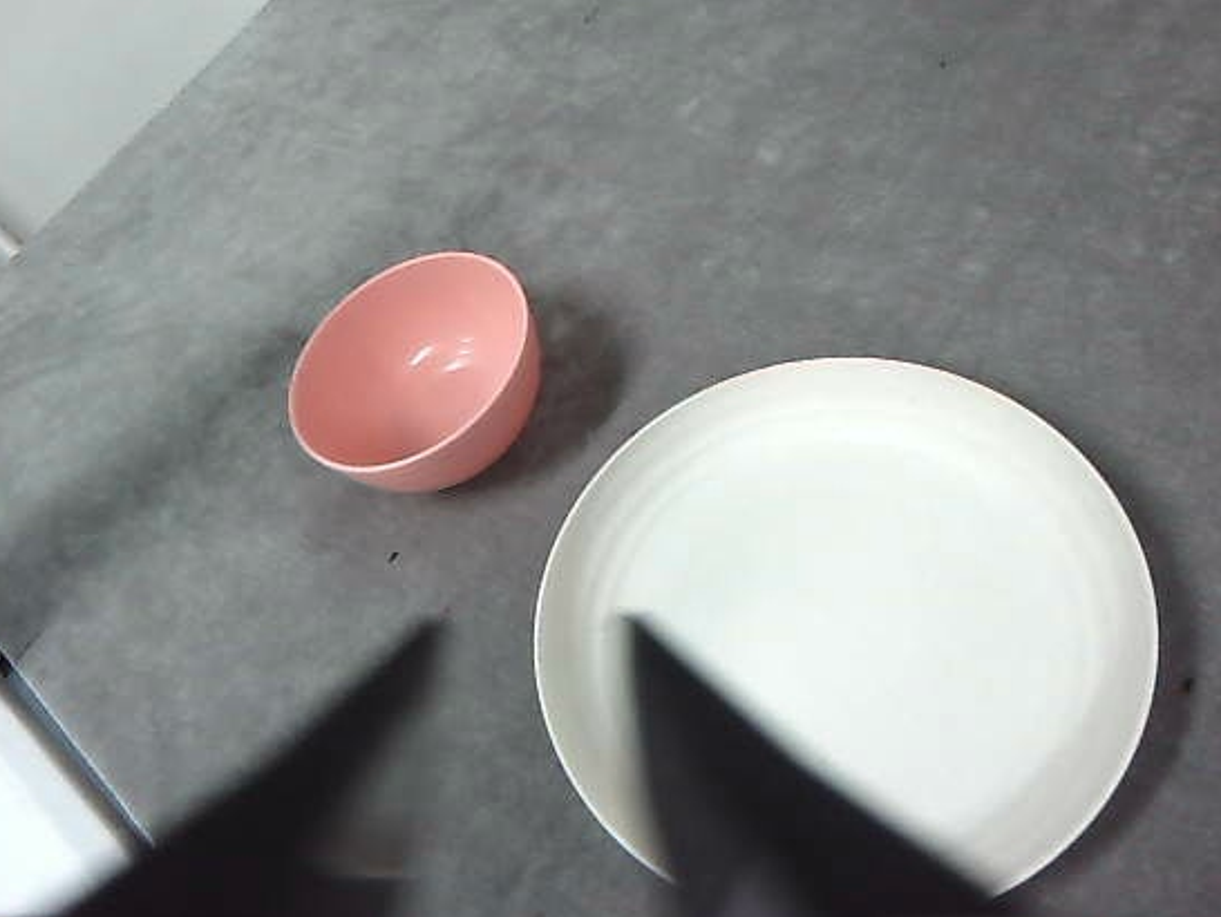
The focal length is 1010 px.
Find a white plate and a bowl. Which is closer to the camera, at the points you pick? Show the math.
White plate: at (900, 571), depth ≈ 35.7 cm
Bowl: at (417, 374), depth ≈ 50.7 cm
Depths: 35.7 < 50.7
Closer to the camera: white plate
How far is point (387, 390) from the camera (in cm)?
50.2
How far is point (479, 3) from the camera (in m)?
0.711
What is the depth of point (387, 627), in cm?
43.9
